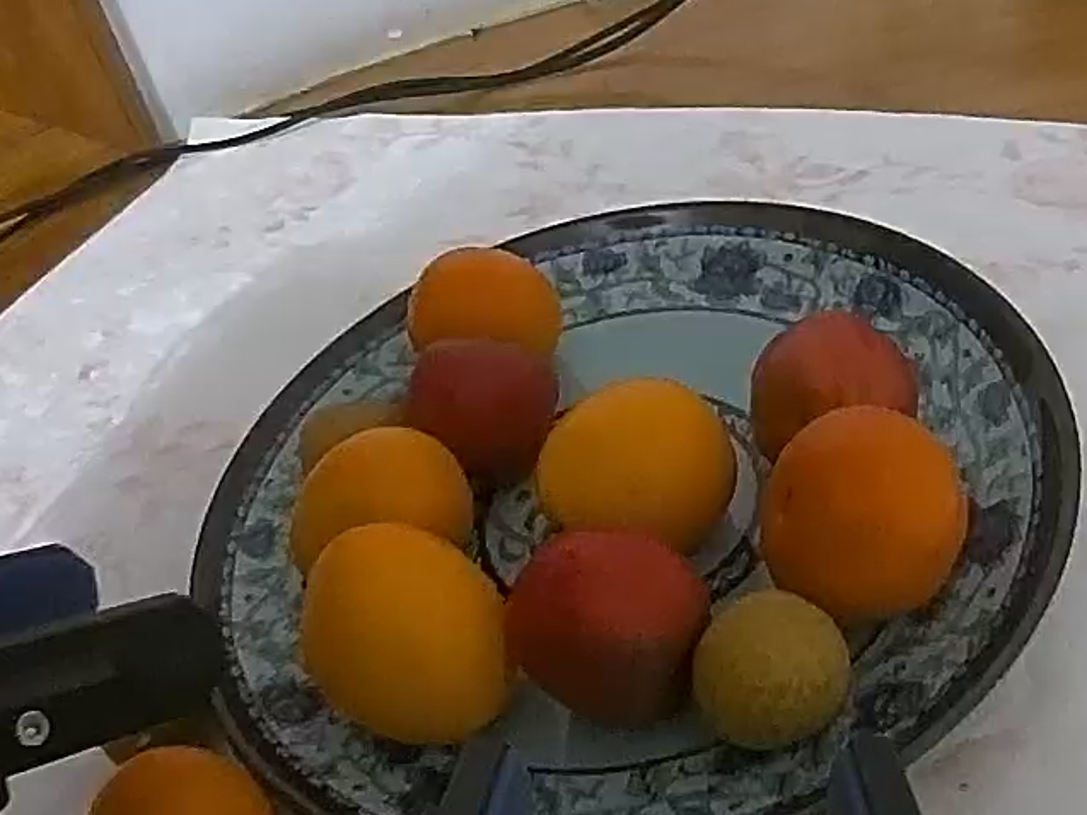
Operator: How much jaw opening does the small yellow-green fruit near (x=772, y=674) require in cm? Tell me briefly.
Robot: Maybe 2.4 cm.
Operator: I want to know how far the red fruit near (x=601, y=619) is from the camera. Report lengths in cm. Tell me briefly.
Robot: Its depth is about 15.7 cm.
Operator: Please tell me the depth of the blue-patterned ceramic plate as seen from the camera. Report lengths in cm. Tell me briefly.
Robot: Estimated at 25.4 cm.
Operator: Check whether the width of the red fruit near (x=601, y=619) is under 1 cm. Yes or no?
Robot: no
